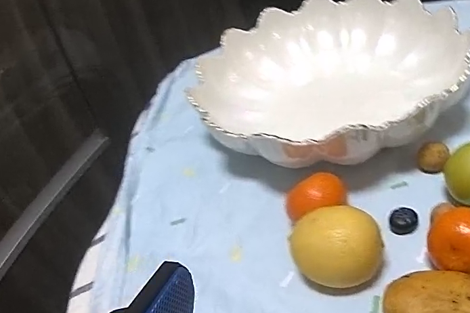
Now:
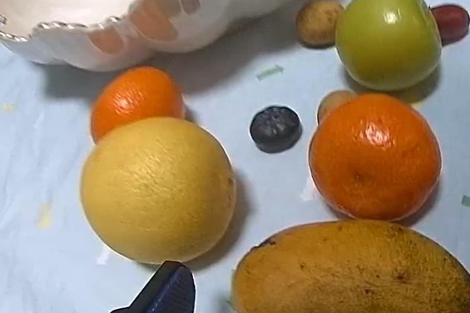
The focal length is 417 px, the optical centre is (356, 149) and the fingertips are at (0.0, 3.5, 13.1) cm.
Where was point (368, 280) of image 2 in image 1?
[454, 297]
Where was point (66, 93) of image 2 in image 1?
[245, 173]
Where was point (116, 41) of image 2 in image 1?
[306, 153]
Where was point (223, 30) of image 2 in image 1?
[373, 154]
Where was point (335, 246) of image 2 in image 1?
[440, 279]
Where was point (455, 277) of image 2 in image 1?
out of view
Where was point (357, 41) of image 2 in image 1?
[457, 175]
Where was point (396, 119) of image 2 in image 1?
out of view
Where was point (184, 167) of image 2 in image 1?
[364, 235]
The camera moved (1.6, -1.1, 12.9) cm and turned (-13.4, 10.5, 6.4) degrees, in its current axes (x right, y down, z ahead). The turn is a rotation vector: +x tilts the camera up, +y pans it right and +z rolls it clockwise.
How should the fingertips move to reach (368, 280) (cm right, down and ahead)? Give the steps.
Same point in image 1: (454, 297)
Lens distortion: too large to triangulate
Depth by eye: about 11.0 cm
Right of the camera = (x - centre x) * depth / focal length = (368 - 356) * 11.0 / 417 = 0.3 cm
Down from the camera = (y - centre y) * depth / focal length = (280 - 149) * 11.0 / 417 = 3.5 cm
Offset = (right, down, depth) - fingertips = (0.3, 3.5, 11.0) - (0.0, 3.5, 13.1) = (0.3, 0.0, -2.1) cm
Is that point where the fingertips would close? yes
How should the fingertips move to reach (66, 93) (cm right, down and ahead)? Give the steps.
Same point in image 1: (245, 173)
Lens distortion: too large to triangulate
Depth by eye: about 21.3 cm
Right of the camera: about -18.2 cm
Down from the camera: about -3.5 cm
Offset = (right, down, depth) - fingertips = (-18.2, -3.5, 21.3) - (0.0, 3.5, 13.1) = (-18.2, -7.0, 8.2) cm
Is that point where the fingertips would close? no
